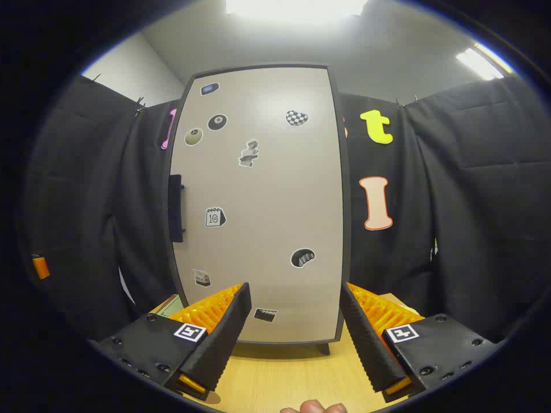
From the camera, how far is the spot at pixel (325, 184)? 335 mm
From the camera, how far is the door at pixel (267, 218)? 339 mm
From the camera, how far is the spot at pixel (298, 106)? 347 mm
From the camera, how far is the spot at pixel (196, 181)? 351 mm
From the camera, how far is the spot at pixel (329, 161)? 337 mm
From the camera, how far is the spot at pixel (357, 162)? 909 mm
